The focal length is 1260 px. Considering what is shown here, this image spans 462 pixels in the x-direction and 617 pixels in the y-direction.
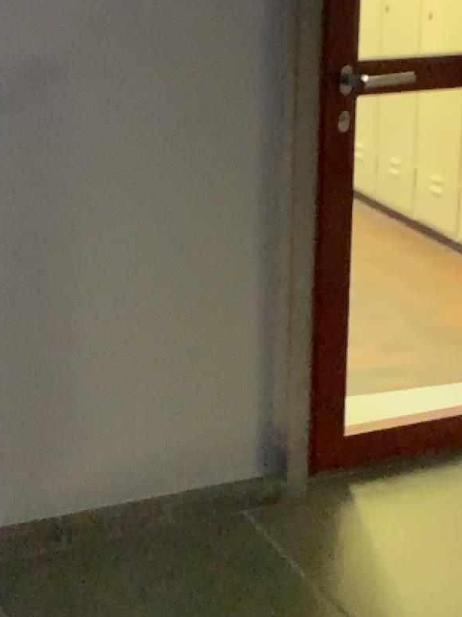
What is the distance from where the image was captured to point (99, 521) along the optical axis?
3.07 meters

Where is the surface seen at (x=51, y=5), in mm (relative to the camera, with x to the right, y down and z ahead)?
(-378, -638, 2628)

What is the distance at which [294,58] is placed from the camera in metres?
2.86

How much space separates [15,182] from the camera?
8.90 feet

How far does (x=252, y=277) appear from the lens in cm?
304

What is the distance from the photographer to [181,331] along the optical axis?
2993mm

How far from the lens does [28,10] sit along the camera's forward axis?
261 cm

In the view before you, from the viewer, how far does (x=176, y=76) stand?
110 inches

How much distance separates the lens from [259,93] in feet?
9.52

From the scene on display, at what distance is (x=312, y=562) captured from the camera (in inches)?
115
